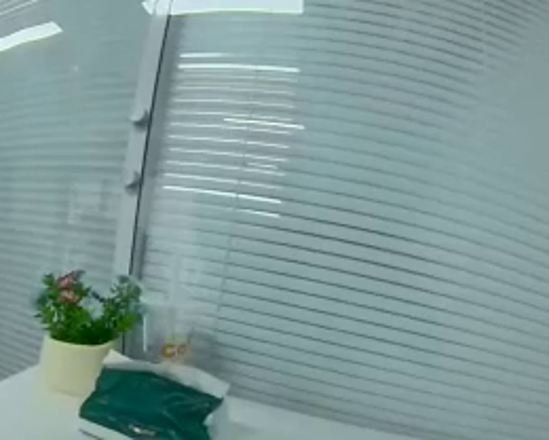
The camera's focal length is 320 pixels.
- So how far away from us is the point at (250, 280) in this picture?
- 50.4cm
- How far apart, point to point, are the point at (36, 257) and the point at (324, 324)?
- 56.5cm
- How much distance separates the camera from the point at (36, 257)?
- 52.9cm
- So how far away from us is the point at (324, 324) in this picture?
- 48.6cm
- What's the distance from my viewpoint to the point at (294, 204)?
- 51.2cm
- What is the distance between the camera and the point at (167, 246)?
- 52.0cm
- What distance is the point at (262, 347) from the camera at?
- 48.8cm
